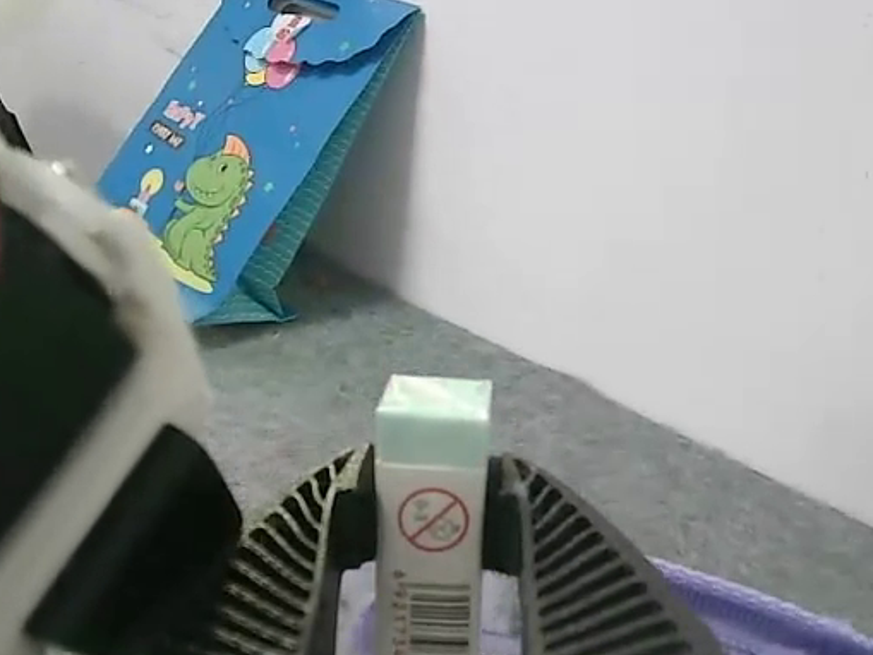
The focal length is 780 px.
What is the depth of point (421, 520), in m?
0.124
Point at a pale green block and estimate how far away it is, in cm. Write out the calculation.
Location: (431, 417)
Edges: (375, 419), (489, 425)
Span in pixels = sqrt((489 - 375)**2 + (425 - 419)**2) = 114 px
True span ~ 1.7 cm
Depth = focal length * true span / span in pixels = 780 * 1.7 / 114 = 11.6 cm
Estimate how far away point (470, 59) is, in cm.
53.9
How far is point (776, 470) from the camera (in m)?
0.463
